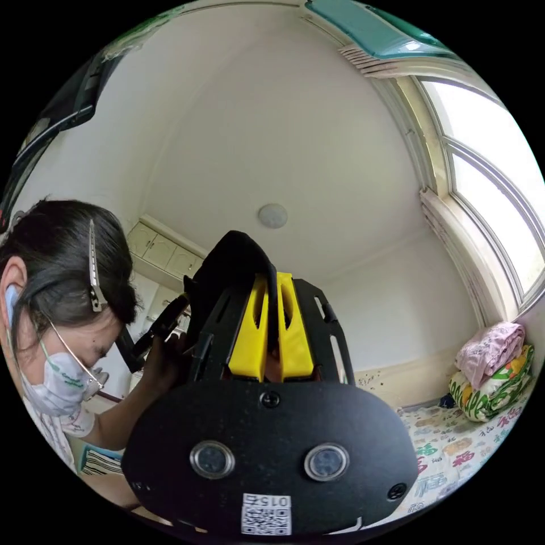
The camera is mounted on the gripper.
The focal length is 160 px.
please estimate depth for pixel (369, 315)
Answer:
It's roughly 263.5 cm from the lens.
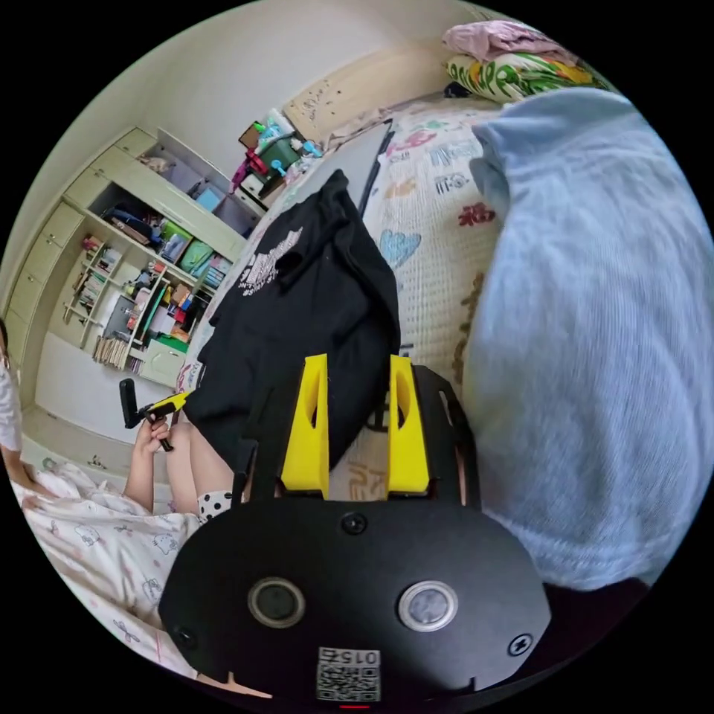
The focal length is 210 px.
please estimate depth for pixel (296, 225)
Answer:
It's roughly 51.7 cm from the lens.
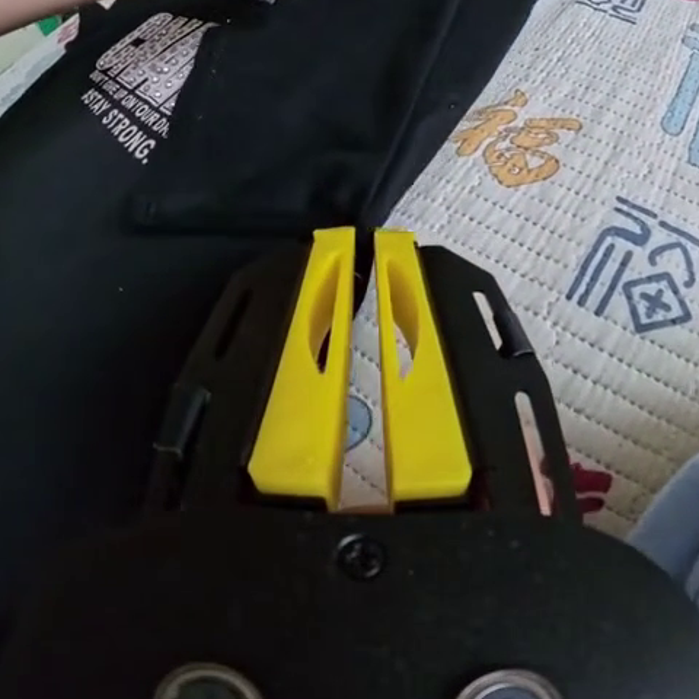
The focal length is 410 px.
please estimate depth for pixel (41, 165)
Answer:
It's roughly 34.1 cm from the lens.
